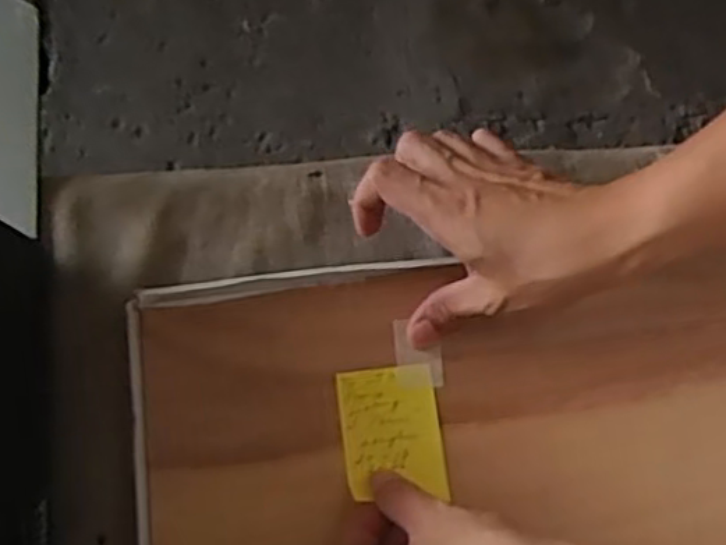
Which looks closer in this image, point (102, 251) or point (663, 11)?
point (102, 251)

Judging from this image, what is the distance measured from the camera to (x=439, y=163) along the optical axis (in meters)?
0.475

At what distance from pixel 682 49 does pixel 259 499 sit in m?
1.373

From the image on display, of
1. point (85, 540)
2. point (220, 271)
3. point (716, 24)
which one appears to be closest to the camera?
point (85, 540)

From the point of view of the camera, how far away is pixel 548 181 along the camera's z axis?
45.5 centimetres

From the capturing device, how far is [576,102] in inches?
55.23

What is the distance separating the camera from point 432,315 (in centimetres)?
48.2

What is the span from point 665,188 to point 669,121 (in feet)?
3.432

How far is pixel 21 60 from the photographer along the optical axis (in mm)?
572

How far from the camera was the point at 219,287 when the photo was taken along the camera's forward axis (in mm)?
500

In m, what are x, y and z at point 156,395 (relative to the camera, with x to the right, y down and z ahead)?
(-0.107, 0.064, 0.476)

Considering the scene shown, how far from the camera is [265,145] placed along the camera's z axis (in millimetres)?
1385

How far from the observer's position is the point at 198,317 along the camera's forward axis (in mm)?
498

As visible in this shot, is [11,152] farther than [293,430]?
Yes

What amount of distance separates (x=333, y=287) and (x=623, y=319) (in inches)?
6.43

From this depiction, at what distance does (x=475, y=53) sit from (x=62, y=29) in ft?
2.252

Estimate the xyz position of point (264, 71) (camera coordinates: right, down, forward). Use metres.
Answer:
(-0.160, -0.324, 1.465)

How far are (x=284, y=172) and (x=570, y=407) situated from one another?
0.211 metres

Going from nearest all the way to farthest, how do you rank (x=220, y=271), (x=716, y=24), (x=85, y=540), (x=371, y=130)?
1. (x=85, y=540)
2. (x=220, y=271)
3. (x=371, y=130)
4. (x=716, y=24)

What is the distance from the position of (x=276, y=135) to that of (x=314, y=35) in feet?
0.646

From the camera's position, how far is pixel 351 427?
0.476 m

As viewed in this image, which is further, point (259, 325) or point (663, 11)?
point (663, 11)

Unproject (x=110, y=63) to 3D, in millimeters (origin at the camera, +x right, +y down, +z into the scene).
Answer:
(-407, -338, 1479)
